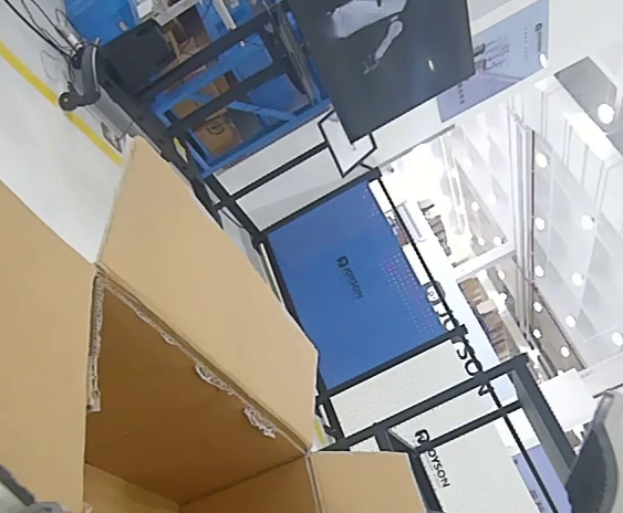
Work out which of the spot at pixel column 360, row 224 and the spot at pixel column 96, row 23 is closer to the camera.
The spot at pixel column 96, row 23.
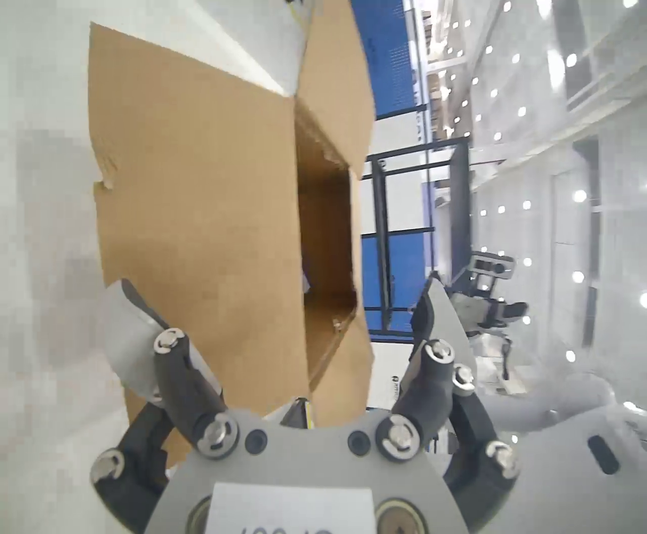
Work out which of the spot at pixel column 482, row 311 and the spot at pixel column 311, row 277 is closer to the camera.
The spot at pixel column 482, row 311.
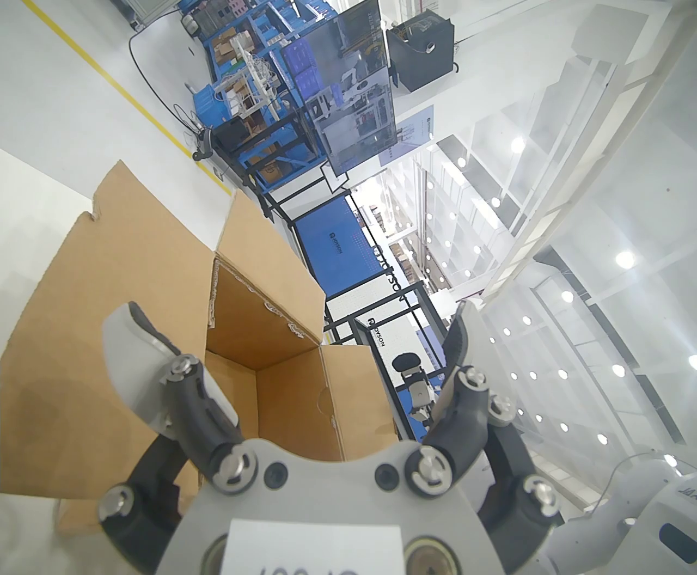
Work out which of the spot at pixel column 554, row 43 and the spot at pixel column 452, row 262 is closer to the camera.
The spot at pixel column 554, row 43.
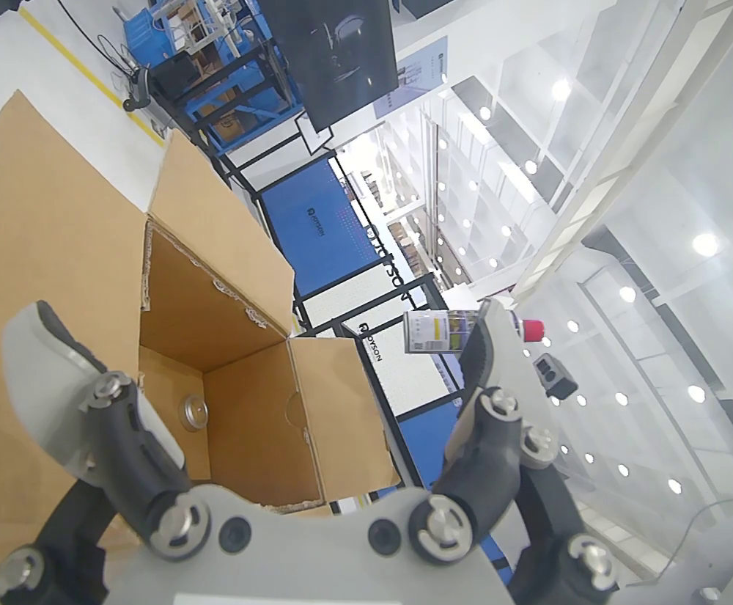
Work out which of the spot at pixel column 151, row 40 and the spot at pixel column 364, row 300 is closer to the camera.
The spot at pixel column 151, row 40.
